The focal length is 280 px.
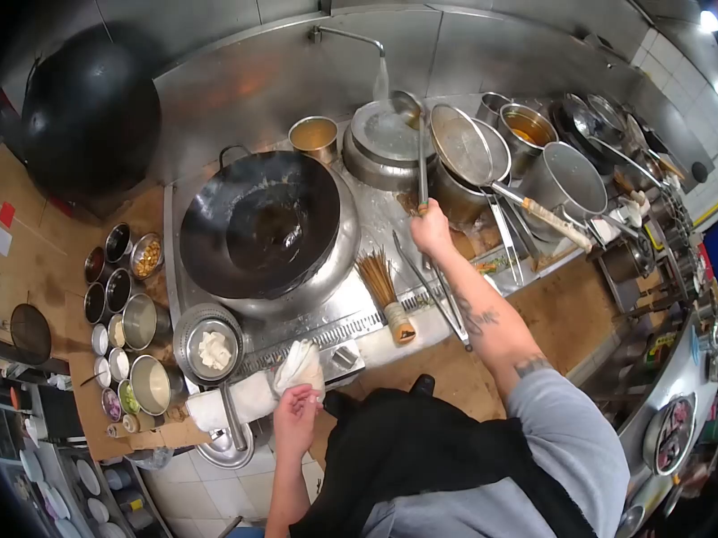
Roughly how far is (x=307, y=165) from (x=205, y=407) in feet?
2.356

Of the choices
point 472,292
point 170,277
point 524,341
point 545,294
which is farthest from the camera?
point 545,294

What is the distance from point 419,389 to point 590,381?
118.7 centimetres

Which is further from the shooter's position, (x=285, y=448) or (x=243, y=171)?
(x=243, y=171)

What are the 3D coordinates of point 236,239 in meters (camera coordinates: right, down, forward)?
(-0.343, -0.081, 0.714)

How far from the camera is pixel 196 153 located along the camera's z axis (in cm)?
85.3

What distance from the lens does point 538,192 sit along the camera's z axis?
2.207ft

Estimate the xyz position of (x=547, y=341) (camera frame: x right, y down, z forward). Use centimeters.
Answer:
(111.8, 44.3, 133.0)

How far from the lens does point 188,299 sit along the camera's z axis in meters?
0.766

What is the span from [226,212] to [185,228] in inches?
5.56

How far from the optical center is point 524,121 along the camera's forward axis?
0.748 metres

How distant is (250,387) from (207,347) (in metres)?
0.175

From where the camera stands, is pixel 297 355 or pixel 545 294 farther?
pixel 545 294

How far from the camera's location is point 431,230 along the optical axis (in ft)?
1.604

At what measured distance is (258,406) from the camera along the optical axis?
60.4cm

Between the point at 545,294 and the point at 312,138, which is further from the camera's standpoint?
the point at 545,294

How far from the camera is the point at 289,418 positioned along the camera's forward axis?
0.395 metres

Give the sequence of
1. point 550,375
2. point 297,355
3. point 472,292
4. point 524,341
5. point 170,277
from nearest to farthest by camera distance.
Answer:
point 550,375
point 524,341
point 472,292
point 297,355
point 170,277

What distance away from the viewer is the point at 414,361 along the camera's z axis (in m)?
1.302

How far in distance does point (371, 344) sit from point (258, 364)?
33.9 cm

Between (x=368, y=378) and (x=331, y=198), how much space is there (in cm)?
102.8

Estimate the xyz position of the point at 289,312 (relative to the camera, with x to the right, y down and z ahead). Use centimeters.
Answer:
(-20.1, 12.3, 76.9)

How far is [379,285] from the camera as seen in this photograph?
0.749 meters
